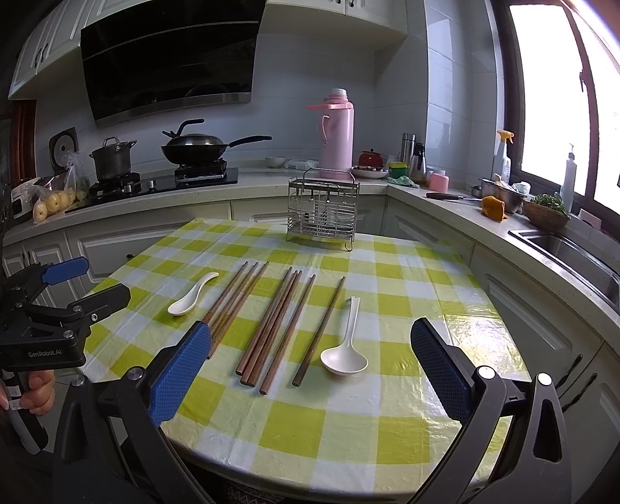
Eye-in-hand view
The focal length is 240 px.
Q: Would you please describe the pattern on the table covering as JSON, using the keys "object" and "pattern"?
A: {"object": "table covering", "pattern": "checked"}
Q: The longer white spoon at (346, 347) or pixel (416, 189): which one is farther away from the camera?
A: pixel (416, 189)
Q: Kindly provide the distance between the spot at (450, 197) and the pink thermos at (336, 134).
A: 0.471 m
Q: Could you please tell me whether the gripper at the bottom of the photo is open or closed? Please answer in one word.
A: Open
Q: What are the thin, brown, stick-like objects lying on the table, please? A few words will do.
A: Wooden chopsticks
Q: From the camera's point of view, which is nearer: the spot at (450, 197) or pixel (367, 122)?
A: the spot at (450, 197)
Q: What's the depth to the pink thermos at (336, 134)?
A: 0.815 m
